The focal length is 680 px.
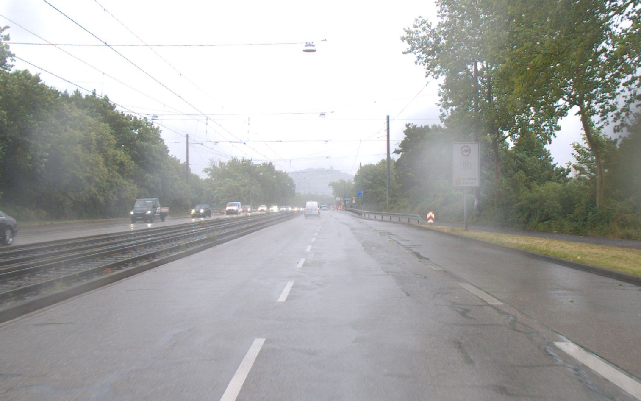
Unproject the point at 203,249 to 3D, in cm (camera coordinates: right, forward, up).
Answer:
(-380, 2259, -152)

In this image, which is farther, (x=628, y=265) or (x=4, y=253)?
(x=4, y=253)

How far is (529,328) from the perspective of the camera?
28.8 ft

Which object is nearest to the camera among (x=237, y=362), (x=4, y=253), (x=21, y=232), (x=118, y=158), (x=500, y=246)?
(x=237, y=362)

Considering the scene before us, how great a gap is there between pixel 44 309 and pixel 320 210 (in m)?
66.1

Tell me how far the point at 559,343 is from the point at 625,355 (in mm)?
860

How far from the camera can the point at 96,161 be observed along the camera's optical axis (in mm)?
68639

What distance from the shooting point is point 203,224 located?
51843 mm

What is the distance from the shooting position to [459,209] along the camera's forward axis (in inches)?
2112

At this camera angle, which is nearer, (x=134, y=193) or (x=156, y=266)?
(x=156, y=266)

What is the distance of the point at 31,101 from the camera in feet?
172

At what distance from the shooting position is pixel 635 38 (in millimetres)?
19377

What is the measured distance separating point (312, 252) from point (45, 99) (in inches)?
1480

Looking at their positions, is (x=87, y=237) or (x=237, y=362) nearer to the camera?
(x=237, y=362)

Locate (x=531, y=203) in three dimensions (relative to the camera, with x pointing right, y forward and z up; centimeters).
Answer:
(1267, 4052, -19)

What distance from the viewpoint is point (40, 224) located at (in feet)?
192

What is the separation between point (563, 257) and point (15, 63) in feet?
154

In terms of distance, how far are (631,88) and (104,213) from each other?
194 feet

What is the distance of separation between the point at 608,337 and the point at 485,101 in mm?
35573

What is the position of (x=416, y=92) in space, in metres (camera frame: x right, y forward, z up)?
(5.32, 37.76, 5.71)

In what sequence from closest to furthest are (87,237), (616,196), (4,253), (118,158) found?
(4,253) → (87,237) → (616,196) → (118,158)

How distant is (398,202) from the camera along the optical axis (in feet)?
260

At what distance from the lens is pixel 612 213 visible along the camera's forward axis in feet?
105
